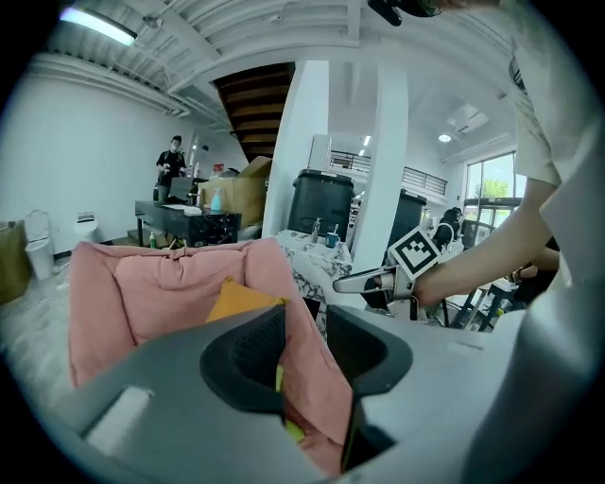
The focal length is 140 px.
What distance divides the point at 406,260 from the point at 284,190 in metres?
1.382

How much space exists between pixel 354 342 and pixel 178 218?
1034 mm

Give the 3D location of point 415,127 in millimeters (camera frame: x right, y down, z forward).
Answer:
(4312, -4312, 3837)

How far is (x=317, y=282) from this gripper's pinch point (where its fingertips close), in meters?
0.520

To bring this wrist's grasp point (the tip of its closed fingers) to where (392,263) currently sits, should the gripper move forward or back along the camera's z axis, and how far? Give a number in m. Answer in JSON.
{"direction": "forward", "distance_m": 0.110}

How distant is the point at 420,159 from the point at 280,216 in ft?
23.274

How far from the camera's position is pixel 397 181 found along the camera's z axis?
0.842 metres

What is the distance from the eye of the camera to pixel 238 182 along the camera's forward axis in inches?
43.02

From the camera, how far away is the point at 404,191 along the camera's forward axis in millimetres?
1057

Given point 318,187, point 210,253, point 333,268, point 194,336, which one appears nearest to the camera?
point 194,336

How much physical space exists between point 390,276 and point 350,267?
1.169 feet

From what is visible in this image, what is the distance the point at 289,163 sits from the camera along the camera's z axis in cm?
138.6

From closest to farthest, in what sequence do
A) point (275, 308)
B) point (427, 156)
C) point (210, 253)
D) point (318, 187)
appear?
point (275, 308), point (210, 253), point (318, 187), point (427, 156)

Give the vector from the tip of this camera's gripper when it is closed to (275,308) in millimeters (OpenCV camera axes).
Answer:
(-28, -4, -18)

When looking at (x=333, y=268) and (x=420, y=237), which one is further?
(x=333, y=268)

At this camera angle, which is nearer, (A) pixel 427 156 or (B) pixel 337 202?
(B) pixel 337 202

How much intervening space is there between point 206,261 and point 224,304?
0.445 ft

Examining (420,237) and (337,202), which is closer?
(420,237)

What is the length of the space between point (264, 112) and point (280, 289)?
8.426ft

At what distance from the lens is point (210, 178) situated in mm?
1328

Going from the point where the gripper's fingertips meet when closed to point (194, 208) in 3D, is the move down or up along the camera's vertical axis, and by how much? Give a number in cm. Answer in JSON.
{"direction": "up", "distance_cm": 24.7}

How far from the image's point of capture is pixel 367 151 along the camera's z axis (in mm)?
4800

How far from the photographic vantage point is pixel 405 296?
0.629 ft

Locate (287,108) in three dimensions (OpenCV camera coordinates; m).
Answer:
(-0.159, -1.246, 1.084)

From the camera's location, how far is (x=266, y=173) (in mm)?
1373

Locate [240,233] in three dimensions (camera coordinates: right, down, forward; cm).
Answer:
(-56.6, -3.5, 120.3)

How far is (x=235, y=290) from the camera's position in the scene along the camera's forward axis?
33.9 centimetres
